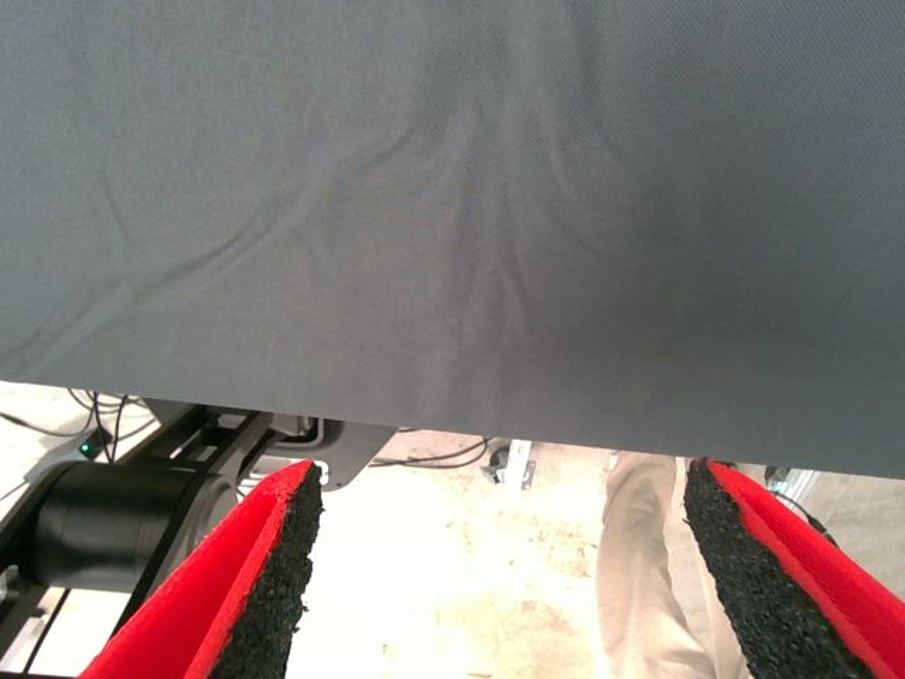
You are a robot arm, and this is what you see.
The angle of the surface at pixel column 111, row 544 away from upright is 51°.
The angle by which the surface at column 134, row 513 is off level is 68°.
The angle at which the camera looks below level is 61°.
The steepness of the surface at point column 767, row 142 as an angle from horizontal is 0°.
